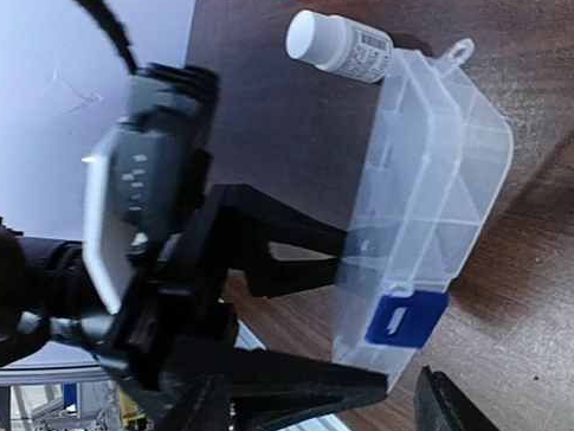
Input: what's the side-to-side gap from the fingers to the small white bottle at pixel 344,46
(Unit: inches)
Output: 0.6 in to the right.
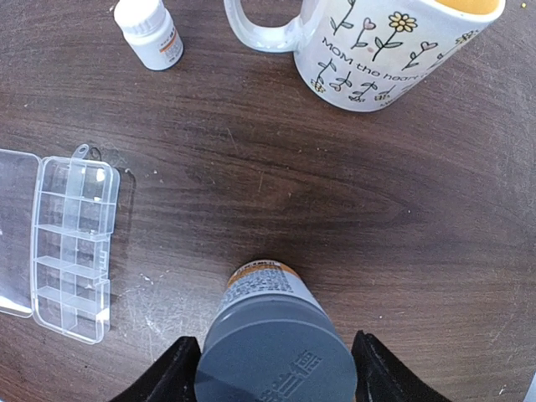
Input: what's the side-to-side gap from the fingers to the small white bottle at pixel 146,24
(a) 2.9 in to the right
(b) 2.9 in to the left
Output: b
